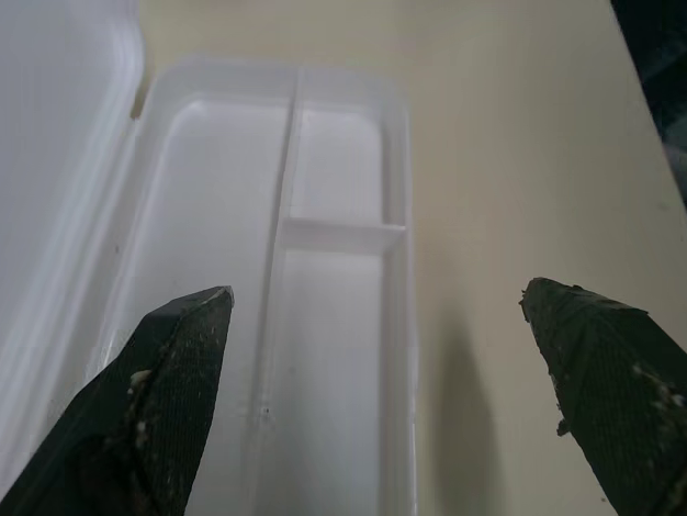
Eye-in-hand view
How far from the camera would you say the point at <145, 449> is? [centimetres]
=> 6.0cm
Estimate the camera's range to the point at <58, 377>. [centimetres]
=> 10.5cm
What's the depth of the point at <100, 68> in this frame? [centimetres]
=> 15.4cm
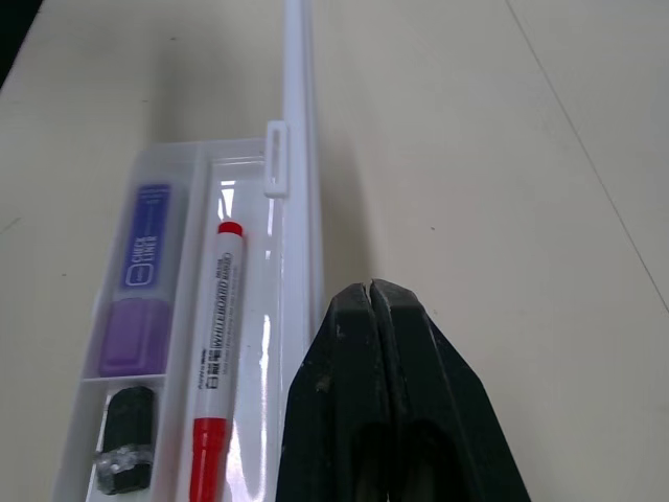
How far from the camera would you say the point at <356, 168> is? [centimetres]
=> 24.1cm
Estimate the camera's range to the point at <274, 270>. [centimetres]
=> 21.1cm
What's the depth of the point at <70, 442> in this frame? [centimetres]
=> 17.6cm
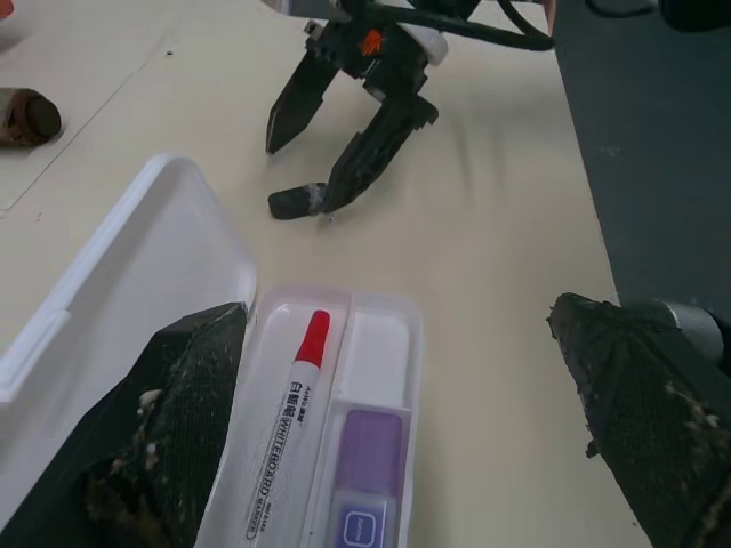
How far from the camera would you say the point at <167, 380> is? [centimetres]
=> 6.6cm
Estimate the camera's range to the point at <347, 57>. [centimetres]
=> 24.7cm
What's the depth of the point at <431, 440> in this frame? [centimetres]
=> 20.3cm
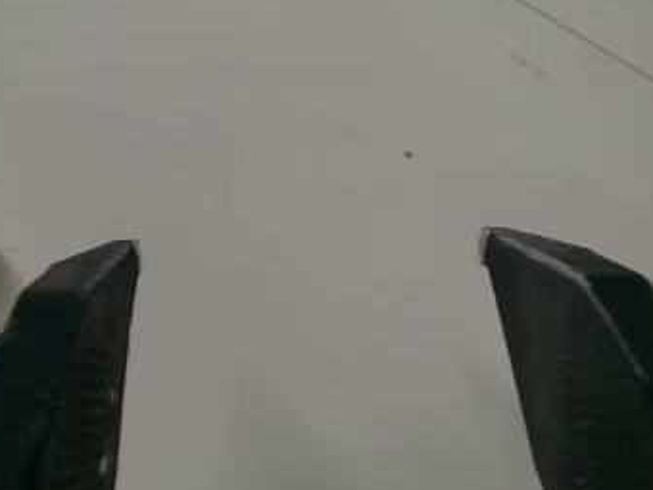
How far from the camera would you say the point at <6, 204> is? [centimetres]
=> 21.2cm
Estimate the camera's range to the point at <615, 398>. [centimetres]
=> 7.1cm
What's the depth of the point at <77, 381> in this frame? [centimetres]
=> 6.8cm
